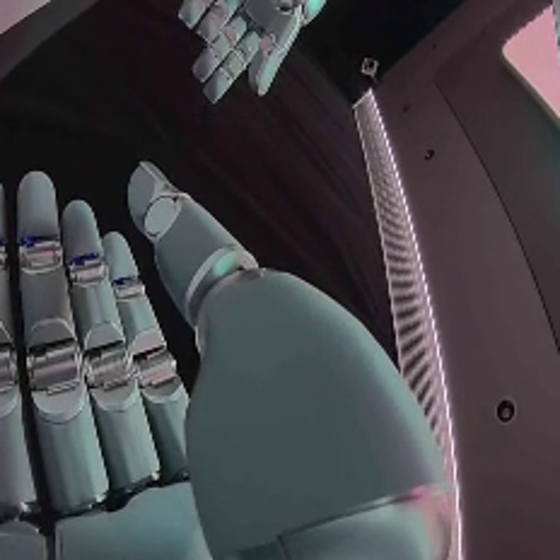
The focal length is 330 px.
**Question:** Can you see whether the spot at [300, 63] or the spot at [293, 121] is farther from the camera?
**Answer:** The spot at [300, 63].

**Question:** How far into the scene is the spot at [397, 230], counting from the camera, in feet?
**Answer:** About 6.5 feet.

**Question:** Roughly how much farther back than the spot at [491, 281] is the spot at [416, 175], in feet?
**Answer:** About 2.1 feet.

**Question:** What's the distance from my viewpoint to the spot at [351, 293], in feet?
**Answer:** About 4.6 feet.

